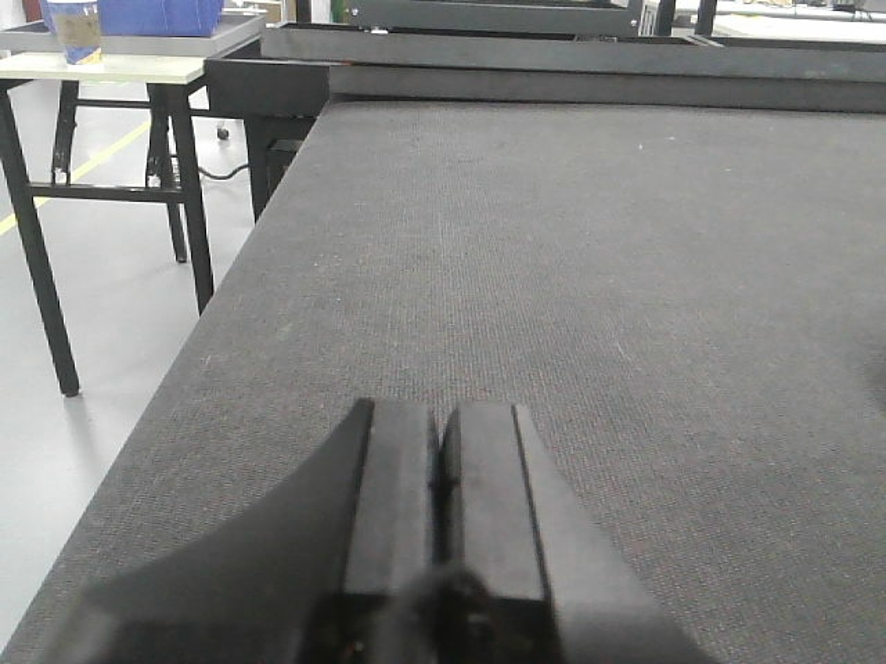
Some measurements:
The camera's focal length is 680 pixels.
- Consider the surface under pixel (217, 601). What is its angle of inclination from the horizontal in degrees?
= 28
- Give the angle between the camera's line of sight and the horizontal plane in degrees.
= 30
